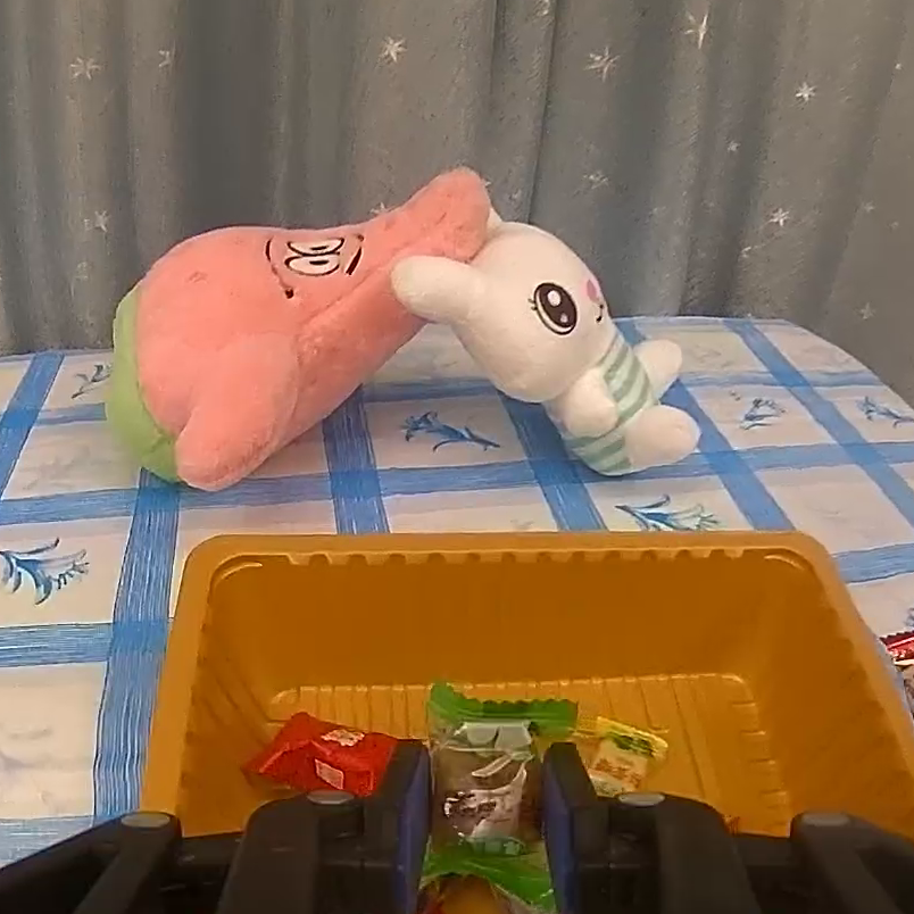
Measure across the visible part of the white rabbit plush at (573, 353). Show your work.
True size ≈ 15.9 cm
Opposite edges: (469, 261), (686, 454)
Size in the image = √((686 − 469)² + (454 − 261)²) = 290 px
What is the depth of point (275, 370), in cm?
40.9
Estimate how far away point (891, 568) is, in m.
0.458
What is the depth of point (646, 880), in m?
0.093
